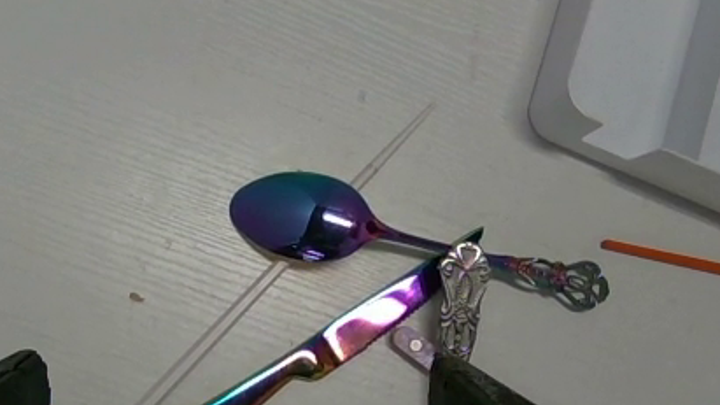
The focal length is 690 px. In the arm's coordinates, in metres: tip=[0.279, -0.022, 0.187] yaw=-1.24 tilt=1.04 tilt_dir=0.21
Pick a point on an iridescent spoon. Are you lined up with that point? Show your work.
Iridescent spoon: pixel (295, 214)
Where the gripper would land if lowered straight down: (176, 378)
Gap right in the image: about 0.054 m
Gap up in the image: about 0.078 m
Image right, in the arm's axes = (cos(yaw), sin(yaw)) = (cos(-1.24), sin(-1.24)) = (0.325, -0.946)
Image up, in the arm's axes = (-sin(yaw), cos(yaw)) = (0.946, 0.325)
Move = gap right * image right + gap up * image up = 0.054 * (0.325, -0.946) + 0.078 * (0.946, 0.325) = (0.091, -0.026) m
Goal = tip + move = (0.279, -0.022) + (0.091, -0.026) = (0.370, -0.048) m
Length of the move = sqrt(0.091^2 + (-0.026)^2) = 0.095 m
Lined up (within 0.02 m)? 0.095 >= 0.02, so no
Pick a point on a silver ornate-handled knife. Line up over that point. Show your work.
Silver ornate-handled knife: pixel (466, 270)
Where the gripper would land if lowered straight down: (176, 378)
Gap right in the image: about 0.143 m
Gap up in the image: about 0.053 m
Image right, in the arm's axes = (cos(yaw), sin(yaw)) = (cos(-1.24), sin(-1.24)) = (0.325, -0.946)
Image up, in the arm's axes = (-sin(yaw), cos(yaw)) = (0.946, 0.325)
Move = gap right * image right + gap up * image up = 0.143 * (0.325, -0.946) + 0.053 * (0.946, 0.325) = (0.097, -0.118) m
Goal = tip + move = (0.279, -0.022) + (0.097, -0.118) = (0.376, -0.140) m
Length of the move = sqrt(0.097^2 + (-0.118)^2) = 0.153 m
Lined up to begin with (within 0.02 m)? 0.153 >= 0.02, so no
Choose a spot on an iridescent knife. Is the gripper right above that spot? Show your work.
Iridescent knife: pixel (372, 318)
Where the gripper would land if lowered straight down: (176, 378)
Gap right in the image: about 0.095 m
Gap up in the image: about 0.030 m
Image right, in the arm's axes = (cos(yaw), sin(yaw)) = (cos(-1.24), sin(-1.24)) = (0.325, -0.946)
Image up, in the arm's axes = (-sin(yaw), cos(yaw)) = (0.946, 0.325)
Move = gap right * image right + gap up * image up = 0.095 * (0.325, -0.946) + 0.030 * (0.946, 0.325) = (0.059, -0.080) m
Goal = tip + move = (0.279, -0.022) + (0.059, -0.080) = (0.338, -0.102) m
Length of the move = sqrt(0.059^2 + (-0.080)^2) = 0.099 m
Lined up (within 0.02 m)? 0.099 >= 0.02, so no
